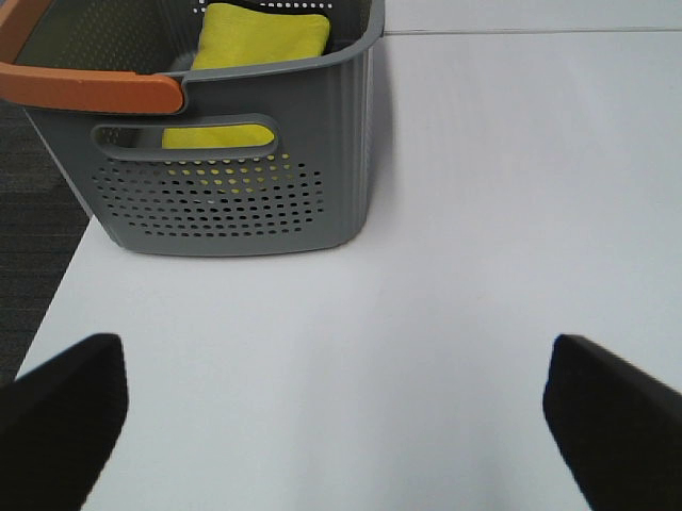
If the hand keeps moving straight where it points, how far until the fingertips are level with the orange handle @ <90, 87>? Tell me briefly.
About 19.3 centimetres.
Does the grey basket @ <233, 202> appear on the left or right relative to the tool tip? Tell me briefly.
From what I can see, left.
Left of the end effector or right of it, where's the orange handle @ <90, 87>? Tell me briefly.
The orange handle @ <90, 87>? left.
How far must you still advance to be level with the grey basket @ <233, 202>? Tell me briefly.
24.8 centimetres in the pointing direction.
